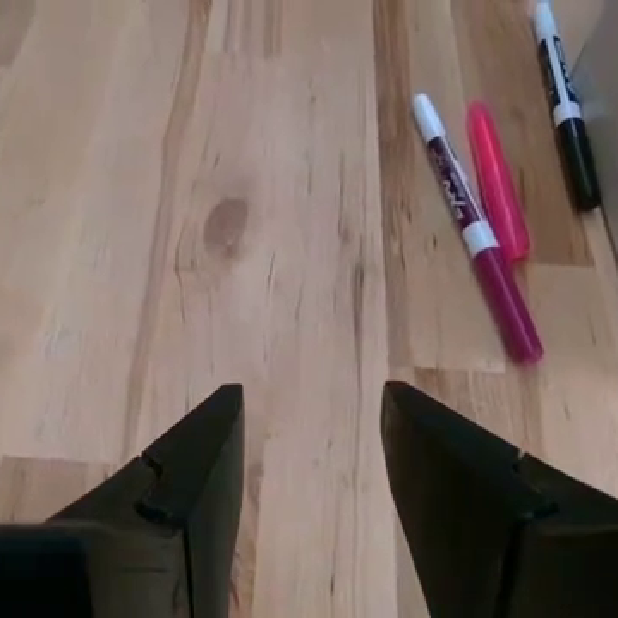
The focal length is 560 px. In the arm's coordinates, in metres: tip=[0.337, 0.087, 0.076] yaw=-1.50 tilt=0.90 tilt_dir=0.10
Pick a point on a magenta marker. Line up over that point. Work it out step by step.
Magenta marker: pixel (479, 254)
Spot straight below the gripper: (306, 498)
Gap right in the image ≈ 0.072 m
Gap up in the image ≈ 0.091 m
Image right, in the arm's axes = (cos(yaw), sin(yaw)) = (cos(-1.50), sin(-1.50)) = (0.071, -0.997)
Image up, in the arm's axes = (-sin(yaw), cos(yaw)) = (0.997, 0.071)
Move = gap right × image right + gap up × image up = 0.072 × (0.071, -0.997) + 0.091 × (0.997, 0.071) = (0.096, -0.065) m
Target = tip + move = (0.337, 0.087) + (0.096, -0.065) = (0.433, 0.022) m
Distance to move = √(0.096² + (-0.065)²) = 0.116 m
Lined up before moving (within 0.02 m)? 0.116 ≥ 0.02, so no
